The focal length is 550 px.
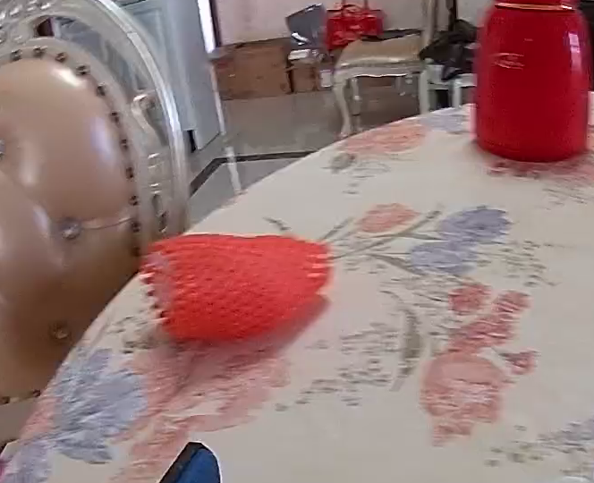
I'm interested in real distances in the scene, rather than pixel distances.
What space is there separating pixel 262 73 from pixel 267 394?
388.8 cm

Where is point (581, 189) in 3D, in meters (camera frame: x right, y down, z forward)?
(0.276, -0.057, 0.489)

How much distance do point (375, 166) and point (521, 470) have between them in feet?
1.341

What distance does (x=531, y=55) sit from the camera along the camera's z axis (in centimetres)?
51.1

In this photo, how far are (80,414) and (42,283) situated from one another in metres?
0.288

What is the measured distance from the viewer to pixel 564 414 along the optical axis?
267mm

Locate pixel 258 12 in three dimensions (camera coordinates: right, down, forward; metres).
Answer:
(-0.356, -1.745, 3.981)

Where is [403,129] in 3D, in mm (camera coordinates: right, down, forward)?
(133, -146, 693)

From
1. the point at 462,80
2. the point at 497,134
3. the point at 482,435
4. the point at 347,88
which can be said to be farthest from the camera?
the point at 347,88

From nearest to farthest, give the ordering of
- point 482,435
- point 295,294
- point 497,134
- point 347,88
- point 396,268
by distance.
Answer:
point 482,435 < point 295,294 < point 396,268 < point 497,134 < point 347,88

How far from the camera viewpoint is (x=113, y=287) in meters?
0.620

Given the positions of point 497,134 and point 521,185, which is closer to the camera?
point 521,185

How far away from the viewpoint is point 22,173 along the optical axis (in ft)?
1.788

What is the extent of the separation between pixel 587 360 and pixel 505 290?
8.9cm

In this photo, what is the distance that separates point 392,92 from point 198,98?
1192 mm

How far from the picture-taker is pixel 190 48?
3148 mm

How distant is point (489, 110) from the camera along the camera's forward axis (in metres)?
0.569

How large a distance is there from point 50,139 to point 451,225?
42.4cm

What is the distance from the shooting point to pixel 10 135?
1.765 feet

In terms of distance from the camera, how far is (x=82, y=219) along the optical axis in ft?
1.905

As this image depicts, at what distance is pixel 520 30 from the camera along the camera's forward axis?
1.675 ft

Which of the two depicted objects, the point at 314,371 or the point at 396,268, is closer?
the point at 314,371

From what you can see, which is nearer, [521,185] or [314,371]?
[314,371]
